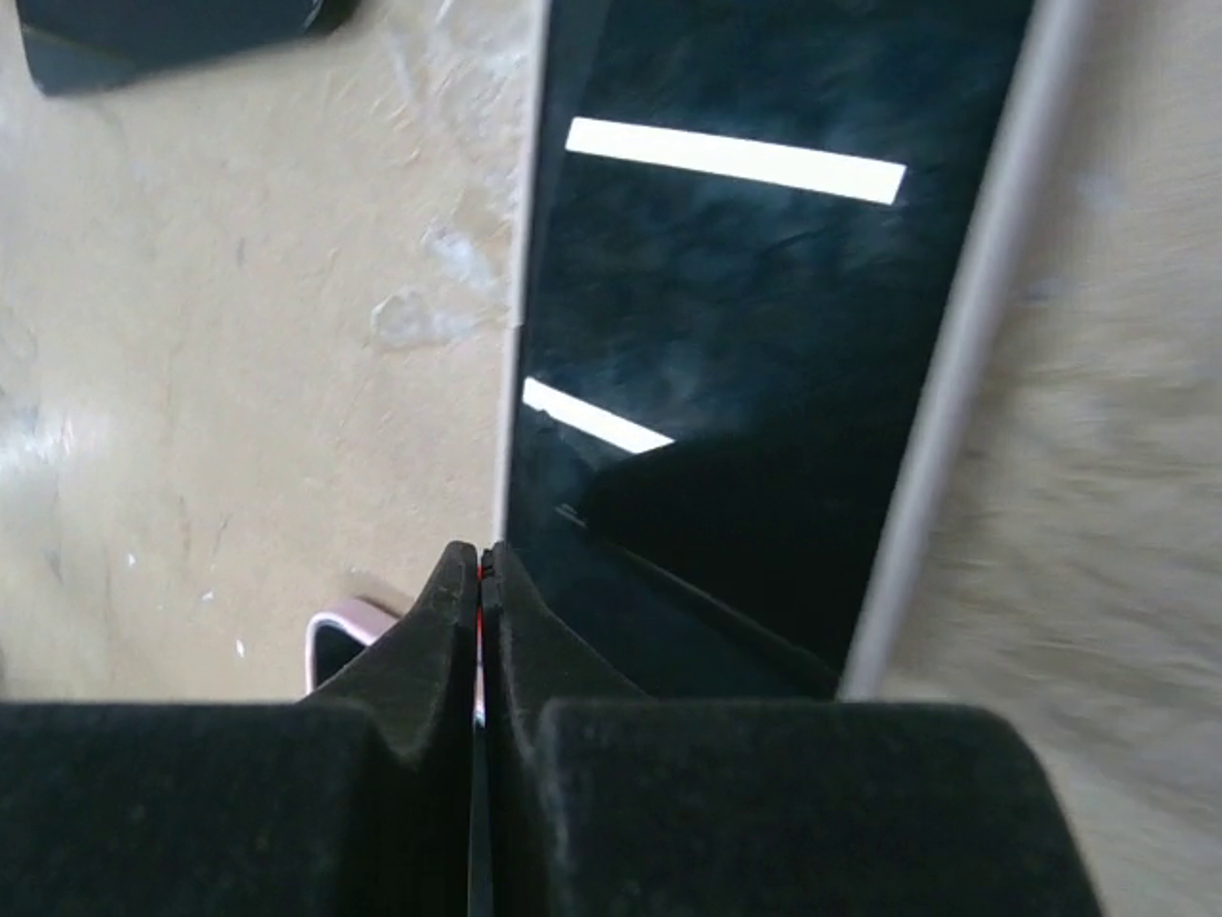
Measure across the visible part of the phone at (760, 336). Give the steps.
Real size ~ 7.8 cm
Endpoints: (524, 311), (982, 360)
Size in the image = sqrt((982 - 524)**2 + (360 - 311)**2) = 461 px
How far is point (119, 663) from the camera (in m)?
0.36
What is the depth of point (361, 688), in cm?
8.2
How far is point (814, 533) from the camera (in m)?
0.13
